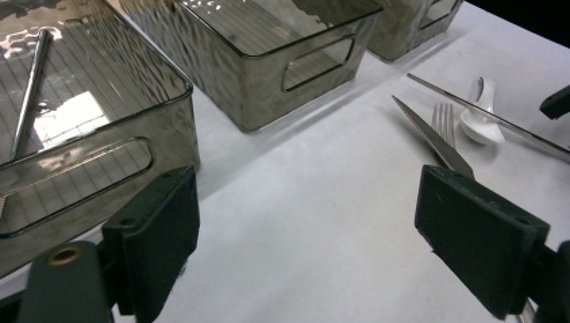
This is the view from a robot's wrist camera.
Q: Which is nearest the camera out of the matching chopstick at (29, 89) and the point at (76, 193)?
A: the point at (76, 193)
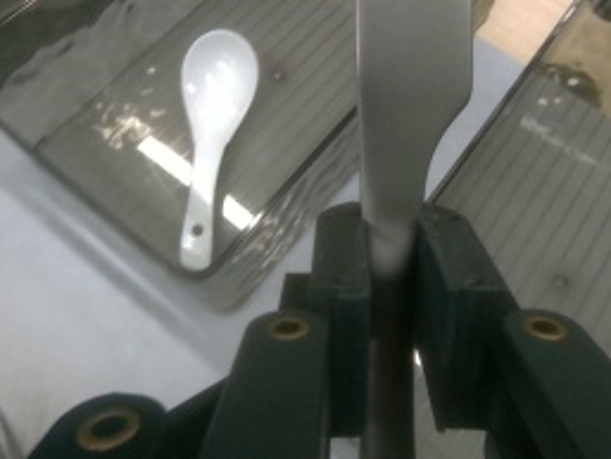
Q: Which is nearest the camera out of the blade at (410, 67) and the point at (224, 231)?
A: the blade at (410, 67)
